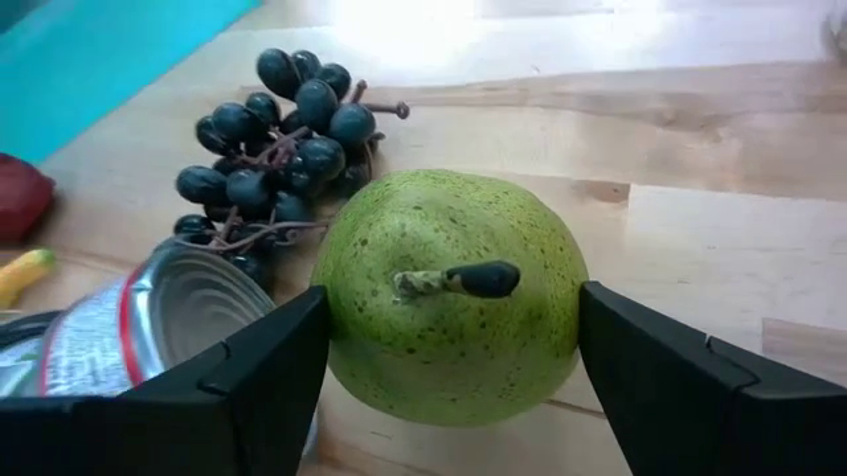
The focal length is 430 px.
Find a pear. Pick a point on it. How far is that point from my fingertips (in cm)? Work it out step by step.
Where the fingertips would meet: pixel (463, 308), depth ≈ 10.9 cm
Pear: pixel (451, 273), depth ≈ 8.0 cm
Ahead = object depth − fingertip depth = 8.0 − 10.9 = -2.9 cm
Right of the fingertips ≈ -0.5 cm
Down from the fingertips ≈ -1.1 cm
Total distance = √(ahead² + right² + down²) = √((-2.9)² + (-0.5)² + (-1.1)²) = 3.1 cm
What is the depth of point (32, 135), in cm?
28.0
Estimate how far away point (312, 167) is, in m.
0.174
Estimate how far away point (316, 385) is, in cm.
9.3
